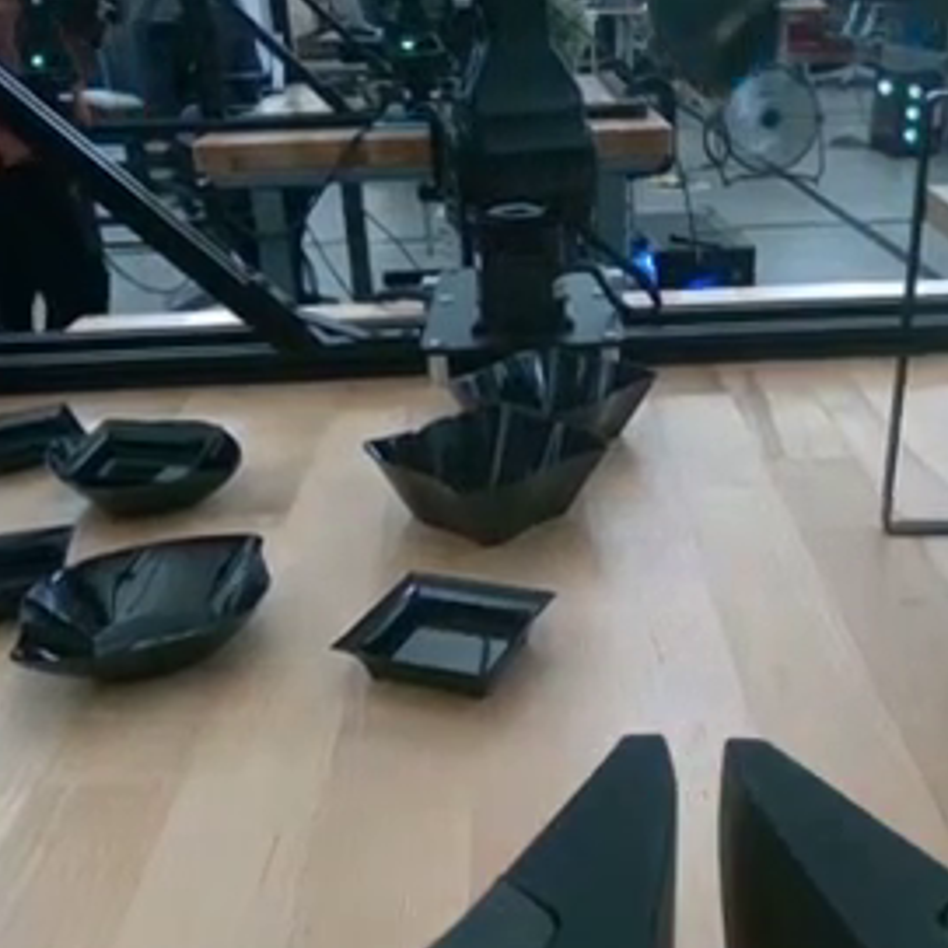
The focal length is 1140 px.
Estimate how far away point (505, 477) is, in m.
0.53
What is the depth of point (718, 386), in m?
0.69
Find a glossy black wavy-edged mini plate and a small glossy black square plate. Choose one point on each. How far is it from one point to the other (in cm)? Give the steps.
Glossy black wavy-edged mini plate: pixel (127, 617), depth: about 42.4 cm
Small glossy black square plate: pixel (439, 638), depth: about 42.8 cm
Gap in the image plane: about 11.6 cm
Depth gap = 42.8 - 42.4 = 0.4 cm
Distance = sqrt(gap in the image plane^2 + depth gap^2) = sqrt(11.6^2 + 0.4^2) = 11.6 cm
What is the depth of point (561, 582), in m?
0.48
